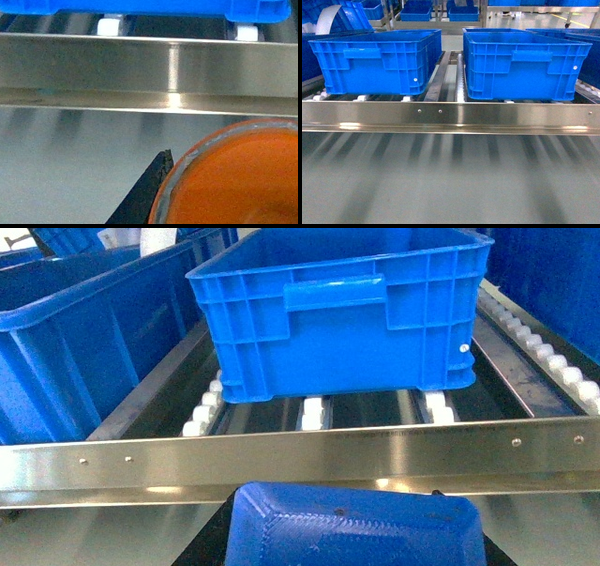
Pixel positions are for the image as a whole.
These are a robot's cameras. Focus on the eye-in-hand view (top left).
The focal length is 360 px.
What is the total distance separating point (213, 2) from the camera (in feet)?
1.146

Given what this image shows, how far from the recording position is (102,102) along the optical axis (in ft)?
1.260

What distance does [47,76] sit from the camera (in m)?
0.375

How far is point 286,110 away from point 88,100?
0.206 metres

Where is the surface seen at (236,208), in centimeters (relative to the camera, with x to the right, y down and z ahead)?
(1.6, 1.8, 6.4)

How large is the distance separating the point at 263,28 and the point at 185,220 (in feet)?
1.162

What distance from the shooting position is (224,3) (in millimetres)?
348

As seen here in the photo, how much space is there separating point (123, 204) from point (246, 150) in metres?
0.027

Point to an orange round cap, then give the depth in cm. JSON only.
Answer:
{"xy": [284, 223], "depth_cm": 6.2}

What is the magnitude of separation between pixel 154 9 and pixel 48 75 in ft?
0.410

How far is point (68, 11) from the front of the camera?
1.256 feet

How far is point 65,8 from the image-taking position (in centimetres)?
37.7

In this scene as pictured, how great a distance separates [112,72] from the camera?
36.5 cm

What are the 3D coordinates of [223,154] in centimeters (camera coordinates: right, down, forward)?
(1.4, 0.8, 6.7)

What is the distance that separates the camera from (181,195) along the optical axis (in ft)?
0.221
